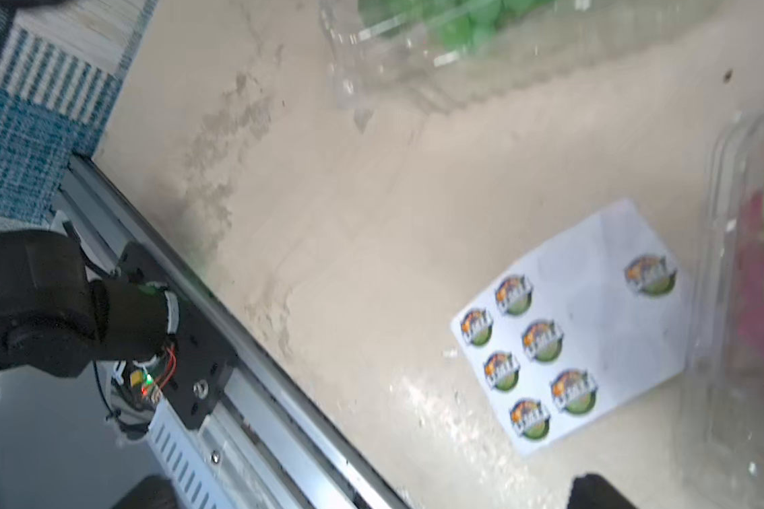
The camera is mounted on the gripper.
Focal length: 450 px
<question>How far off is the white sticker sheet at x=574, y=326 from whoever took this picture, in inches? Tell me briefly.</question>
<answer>The depth of the white sticker sheet at x=574, y=326 is 9.1 in.</answer>
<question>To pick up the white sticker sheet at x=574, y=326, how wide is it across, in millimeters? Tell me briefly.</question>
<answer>The real width of the white sticker sheet at x=574, y=326 is roughly 111 mm.</answer>
